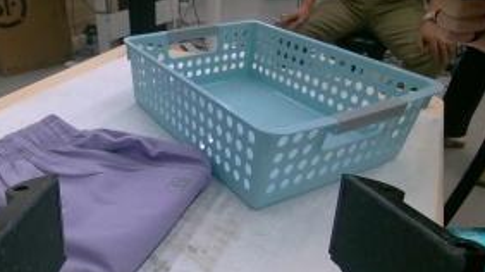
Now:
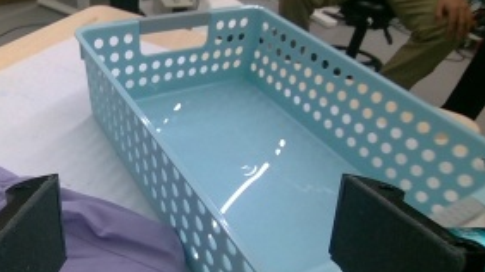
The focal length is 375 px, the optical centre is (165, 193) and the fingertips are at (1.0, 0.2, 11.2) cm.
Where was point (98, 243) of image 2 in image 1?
[149, 161]
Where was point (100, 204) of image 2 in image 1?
[150, 138]
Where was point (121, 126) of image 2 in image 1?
[160, 95]
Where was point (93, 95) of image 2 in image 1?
[137, 83]
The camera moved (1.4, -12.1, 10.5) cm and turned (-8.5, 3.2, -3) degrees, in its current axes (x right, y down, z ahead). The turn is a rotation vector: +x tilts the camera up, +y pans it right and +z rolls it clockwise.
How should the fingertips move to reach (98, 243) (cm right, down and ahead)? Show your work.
Match in image 1: (149, 161)
Lens distortion: small
Corrected for the turn = (149, 161) rotated by (8.5, -3.2, 3) degrees = (131, 102)
Parallax in y = 102 − 243 = -141 px
Pixels from centre = 102 − 193 = -91 px
Depth = (focal length × move down − pixels from centre × move ahead) ÷ parallax = (375 × (-12.1) − (-91) × 10.5) ÷ (-141) = (-4537.5 − (-955.5)) ÷ (-141) = -3582 ÷ (-141) = 25.4 cm
Right of the camera = (x − centre x) × depth ÷ focal length = (98 − 165) × 25.4 ÷ 375 = -4.5 cm
Down from the camera = (y − centre y) × depth ÷ focal length = (243 − 193) × 25.4 ÷ 375 = 3.4 cm
Offset = (right, down, depth) − fingertips = (-4.5, 3.4, 25.4) − (1.0, 0.2, 11.2) = (-5.5, 3.2, 14.2) cm
Would closing now pinch that exact spot? no
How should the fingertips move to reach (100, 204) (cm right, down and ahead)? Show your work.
Match in image 1: (150, 138)
Lens distortion: small
Corrected for the turn = (150, 138) rotated by (8.5, -3.2, 3) degrees = (133, 78)
Parallax in y = 78 − 204 = -126 px
Pixels from centre = 78 − 193 = -115 px
Depth = (focal length × move down − pixels from centre × move ahead) ÷ parallax = (375 × (-12.1) − (-115) × 10.5) ÷ (-126) = (-4537.5 − (-1207.5)) ÷ (-126) = -3330 ÷ (-126) = 26.4 cm
Right of the camera = (x − centre x) × depth ÷ focal length = (100 − 165) × 26.4 ÷ 375 = -4.6 cm
Down from the camera = (y − centre y) × depth ÷ focal length = (204 − 193) × 26.4 ÷ 375 = 0.8 cm
Offset = (right, down, depth) − fingertips = (-4.6, 0.8, 26.4) − (1.0, 0.2, 11.2) = (-5.6, 0.6, 15.2) cm
Would closing now pinch that exact spot? no
